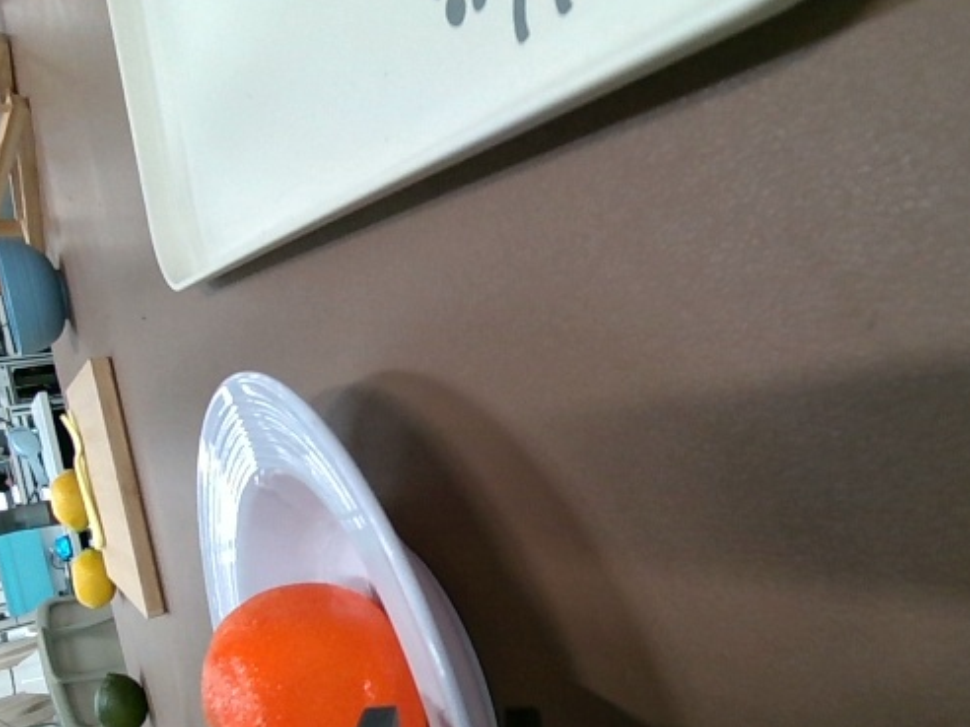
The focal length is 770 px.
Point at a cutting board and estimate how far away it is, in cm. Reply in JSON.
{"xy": [93, 402], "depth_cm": 71.6}
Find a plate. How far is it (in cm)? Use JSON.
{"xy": [290, 511], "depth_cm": 25.5}
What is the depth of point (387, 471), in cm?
22.9
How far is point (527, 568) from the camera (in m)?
0.176
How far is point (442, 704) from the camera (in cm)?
15.1
